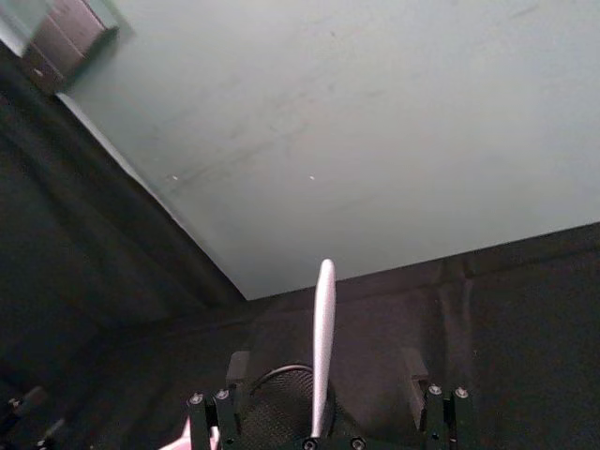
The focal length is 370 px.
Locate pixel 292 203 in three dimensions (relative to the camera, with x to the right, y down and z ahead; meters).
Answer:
(-0.015, -0.049, 0.834)

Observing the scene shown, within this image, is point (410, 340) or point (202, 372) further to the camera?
point (202, 372)

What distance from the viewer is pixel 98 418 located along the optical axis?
0.57 meters

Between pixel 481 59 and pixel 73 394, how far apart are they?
918mm

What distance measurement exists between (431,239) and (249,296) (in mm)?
567

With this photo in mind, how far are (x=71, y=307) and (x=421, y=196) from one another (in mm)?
829

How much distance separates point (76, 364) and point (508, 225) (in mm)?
955

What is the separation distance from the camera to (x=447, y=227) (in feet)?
2.46

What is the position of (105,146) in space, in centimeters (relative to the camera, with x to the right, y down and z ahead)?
(-47.1, -19.2, 89.0)

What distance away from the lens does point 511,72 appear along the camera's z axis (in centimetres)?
55.1

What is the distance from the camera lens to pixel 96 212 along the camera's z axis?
2.925 ft

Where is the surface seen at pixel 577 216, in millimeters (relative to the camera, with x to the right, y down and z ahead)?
(496, -17, 654)

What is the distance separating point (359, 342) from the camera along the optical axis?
0.39 metres

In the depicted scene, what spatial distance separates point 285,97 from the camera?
0.69 metres

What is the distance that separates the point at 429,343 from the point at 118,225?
82.3cm

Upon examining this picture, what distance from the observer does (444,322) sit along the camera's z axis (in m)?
0.35

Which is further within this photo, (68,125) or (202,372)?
(68,125)

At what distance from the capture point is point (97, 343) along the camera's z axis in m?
0.83

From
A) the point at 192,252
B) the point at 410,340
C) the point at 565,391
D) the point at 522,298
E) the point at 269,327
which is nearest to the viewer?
the point at 565,391

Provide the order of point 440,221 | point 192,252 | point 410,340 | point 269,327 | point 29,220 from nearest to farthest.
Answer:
point 410,340, point 269,327, point 440,221, point 29,220, point 192,252

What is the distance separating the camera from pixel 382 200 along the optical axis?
2.484 ft

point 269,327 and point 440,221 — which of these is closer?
point 269,327

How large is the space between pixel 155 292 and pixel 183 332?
0.39m
